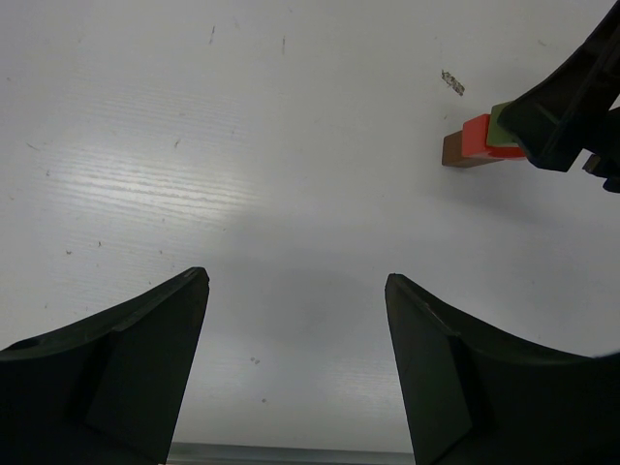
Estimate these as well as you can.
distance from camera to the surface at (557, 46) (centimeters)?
roughly 40.5 centimeters
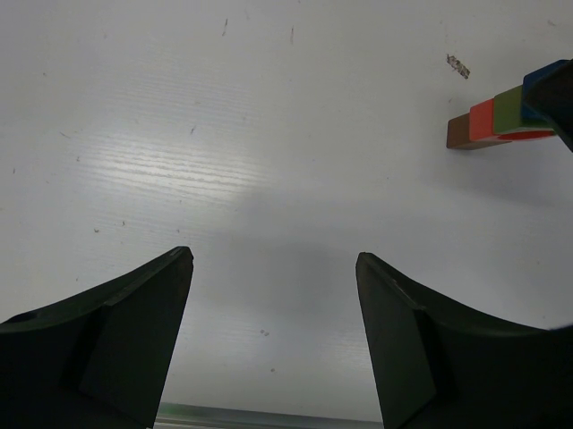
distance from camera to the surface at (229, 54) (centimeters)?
roughly 33.6 centimeters
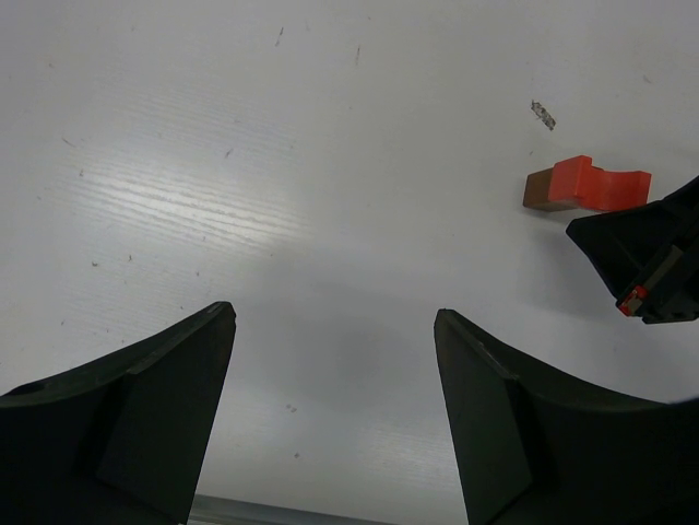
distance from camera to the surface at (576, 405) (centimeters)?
roughly 6.5 centimeters
